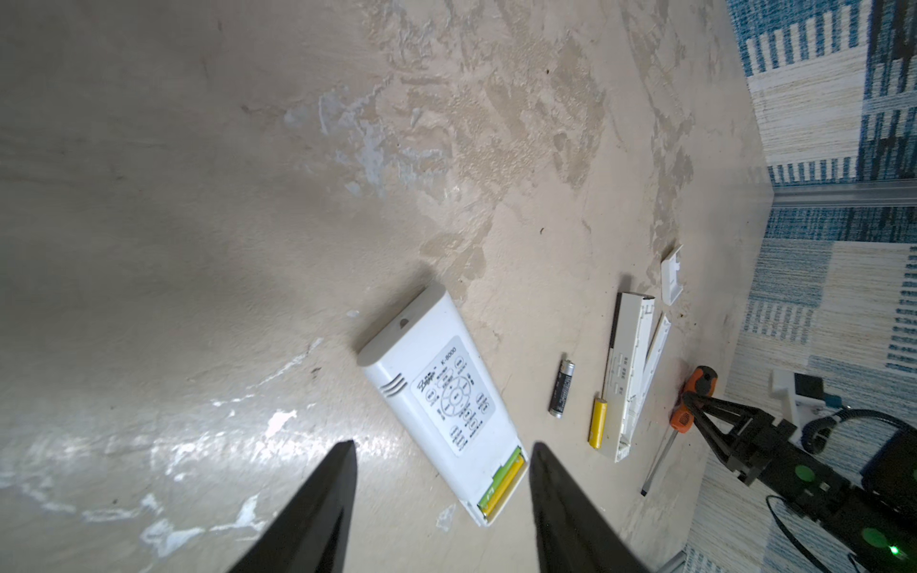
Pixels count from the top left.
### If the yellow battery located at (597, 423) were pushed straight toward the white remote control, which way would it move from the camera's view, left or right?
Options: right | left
left

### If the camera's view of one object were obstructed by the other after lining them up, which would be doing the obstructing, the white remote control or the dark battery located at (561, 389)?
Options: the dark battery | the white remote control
the white remote control

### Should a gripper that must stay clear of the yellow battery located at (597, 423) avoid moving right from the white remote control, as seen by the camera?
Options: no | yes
yes

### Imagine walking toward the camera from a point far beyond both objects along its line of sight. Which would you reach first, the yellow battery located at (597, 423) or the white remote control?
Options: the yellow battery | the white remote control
the yellow battery

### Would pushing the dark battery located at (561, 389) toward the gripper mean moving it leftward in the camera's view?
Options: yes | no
yes

